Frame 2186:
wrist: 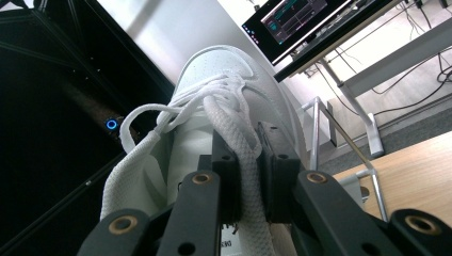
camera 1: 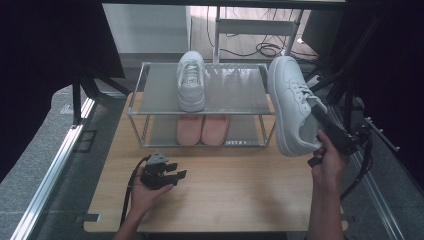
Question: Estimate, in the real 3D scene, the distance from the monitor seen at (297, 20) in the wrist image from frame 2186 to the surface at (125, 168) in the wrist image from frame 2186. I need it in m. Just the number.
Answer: 1.67

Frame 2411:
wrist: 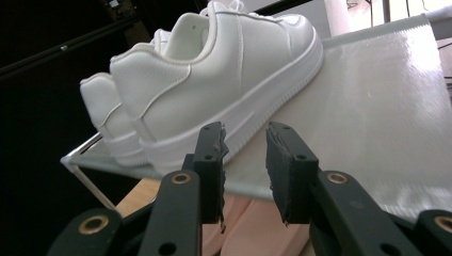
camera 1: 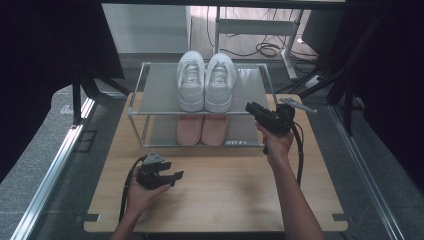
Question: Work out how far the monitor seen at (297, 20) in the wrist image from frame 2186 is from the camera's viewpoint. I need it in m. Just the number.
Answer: 1.51

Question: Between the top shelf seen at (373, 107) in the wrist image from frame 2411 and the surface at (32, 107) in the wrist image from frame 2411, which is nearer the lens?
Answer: top shelf seen at (373, 107) in the wrist image from frame 2411

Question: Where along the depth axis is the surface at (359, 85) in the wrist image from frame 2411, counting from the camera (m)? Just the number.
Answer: 0.21

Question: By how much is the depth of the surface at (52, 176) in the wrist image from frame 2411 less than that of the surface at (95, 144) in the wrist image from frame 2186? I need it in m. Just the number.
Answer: 0.34

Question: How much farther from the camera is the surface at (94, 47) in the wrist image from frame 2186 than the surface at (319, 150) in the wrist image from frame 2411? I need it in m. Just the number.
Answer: 1.42

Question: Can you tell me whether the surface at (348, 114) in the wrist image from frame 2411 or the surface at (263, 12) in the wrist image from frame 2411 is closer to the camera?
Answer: surface at (348, 114) in the wrist image from frame 2411

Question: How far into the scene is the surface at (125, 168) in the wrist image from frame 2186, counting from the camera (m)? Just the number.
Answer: 0.09

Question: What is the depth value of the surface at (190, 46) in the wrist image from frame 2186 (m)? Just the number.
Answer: 1.77

